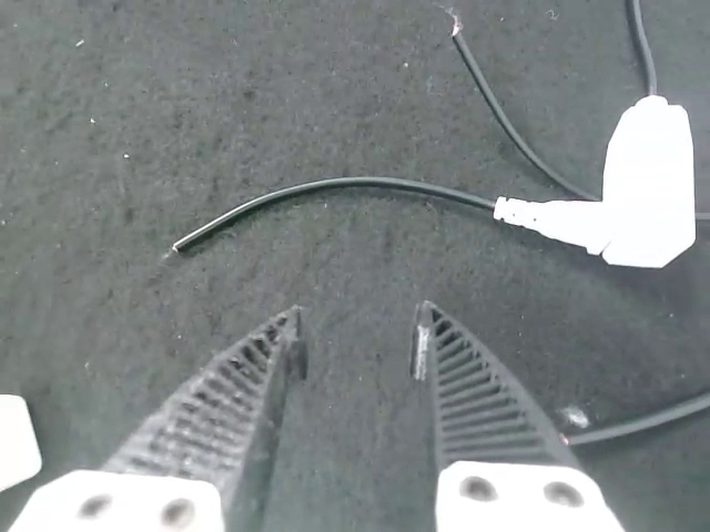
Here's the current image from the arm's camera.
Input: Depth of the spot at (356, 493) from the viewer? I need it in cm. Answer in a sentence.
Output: The camera's distance to the spot at (356, 493) comes out to 16.8 centimetres.
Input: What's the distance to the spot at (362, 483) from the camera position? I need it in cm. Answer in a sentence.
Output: The z-distance from the camera to the spot at (362, 483) is 16.9 centimetres.
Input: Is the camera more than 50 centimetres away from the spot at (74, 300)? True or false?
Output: false
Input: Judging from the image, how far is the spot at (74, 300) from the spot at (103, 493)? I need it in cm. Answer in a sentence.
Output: The distance from the spot at (74, 300) to the spot at (103, 493) is 13.9 centimetres.
